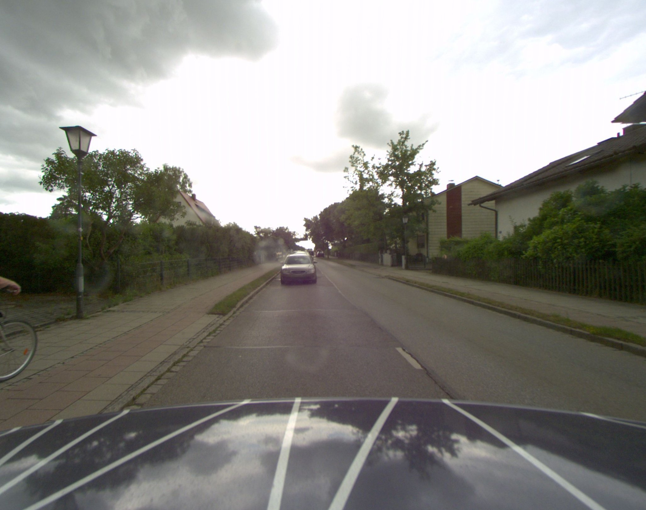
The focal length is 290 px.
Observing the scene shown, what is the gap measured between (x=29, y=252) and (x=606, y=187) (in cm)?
2143

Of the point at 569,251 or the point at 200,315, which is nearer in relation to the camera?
the point at 200,315

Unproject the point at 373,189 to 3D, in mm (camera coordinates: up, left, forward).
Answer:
(7066, -5256, 31384)

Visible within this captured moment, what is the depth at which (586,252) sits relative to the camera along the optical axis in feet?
29.0

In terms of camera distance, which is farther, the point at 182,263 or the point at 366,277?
the point at 366,277

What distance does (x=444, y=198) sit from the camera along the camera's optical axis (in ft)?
97.8

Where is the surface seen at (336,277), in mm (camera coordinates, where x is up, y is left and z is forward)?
(-1392, -729, 17913)

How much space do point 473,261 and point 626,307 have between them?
21.1ft

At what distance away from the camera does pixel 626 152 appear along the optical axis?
36.3ft

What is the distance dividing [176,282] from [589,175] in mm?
18122

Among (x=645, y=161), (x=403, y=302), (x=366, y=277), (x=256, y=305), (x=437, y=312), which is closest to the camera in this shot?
(x=437, y=312)

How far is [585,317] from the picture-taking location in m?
6.88

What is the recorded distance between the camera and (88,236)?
31.9 ft

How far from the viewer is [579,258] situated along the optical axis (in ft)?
29.3

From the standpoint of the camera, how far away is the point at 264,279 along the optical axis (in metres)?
15.4

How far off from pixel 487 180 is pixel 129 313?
1266 inches

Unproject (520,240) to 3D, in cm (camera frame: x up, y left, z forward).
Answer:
(58, -779, 1216)

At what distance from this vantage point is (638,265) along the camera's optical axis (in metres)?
7.59

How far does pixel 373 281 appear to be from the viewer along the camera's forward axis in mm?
15490

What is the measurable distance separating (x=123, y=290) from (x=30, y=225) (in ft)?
12.7

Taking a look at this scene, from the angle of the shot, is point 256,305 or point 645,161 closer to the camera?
point 256,305

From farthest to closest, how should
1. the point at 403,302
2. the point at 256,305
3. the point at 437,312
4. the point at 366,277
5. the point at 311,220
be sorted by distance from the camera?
1. the point at 311,220
2. the point at 366,277
3. the point at 403,302
4. the point at 256,305
5. the point at 437,312

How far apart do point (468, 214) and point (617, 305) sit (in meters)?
23.7
